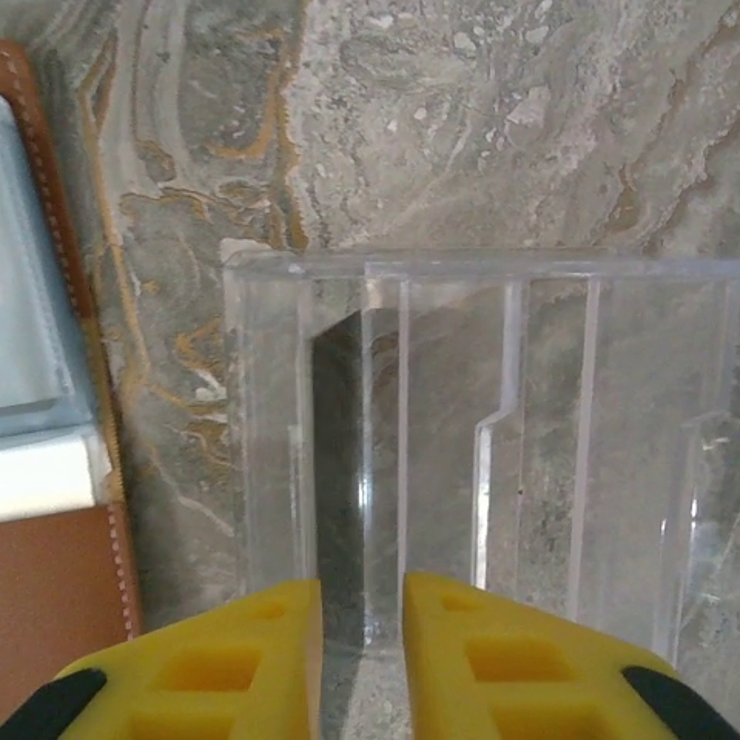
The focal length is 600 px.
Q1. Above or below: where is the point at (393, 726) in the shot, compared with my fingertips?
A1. Below

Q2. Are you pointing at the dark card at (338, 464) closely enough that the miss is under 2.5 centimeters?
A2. Yes

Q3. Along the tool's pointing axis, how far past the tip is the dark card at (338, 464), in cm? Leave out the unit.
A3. 5.7

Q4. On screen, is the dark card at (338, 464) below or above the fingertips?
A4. Above

